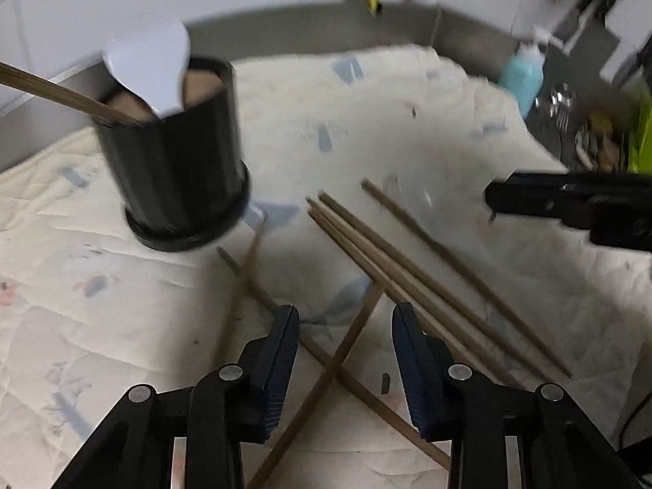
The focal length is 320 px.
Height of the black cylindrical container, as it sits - 10.2 cm
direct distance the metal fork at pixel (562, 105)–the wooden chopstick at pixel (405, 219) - 58.1 cm
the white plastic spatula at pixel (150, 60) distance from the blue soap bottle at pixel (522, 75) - 49.3 cm
